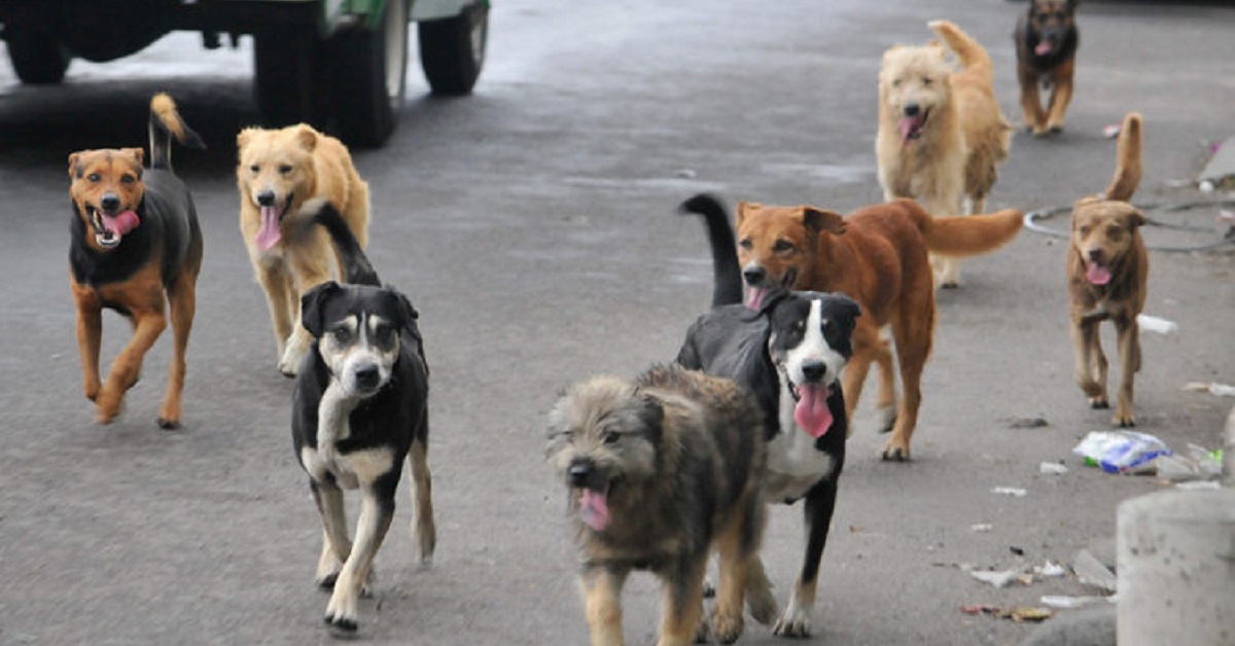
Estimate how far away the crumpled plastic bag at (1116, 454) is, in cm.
1667.2
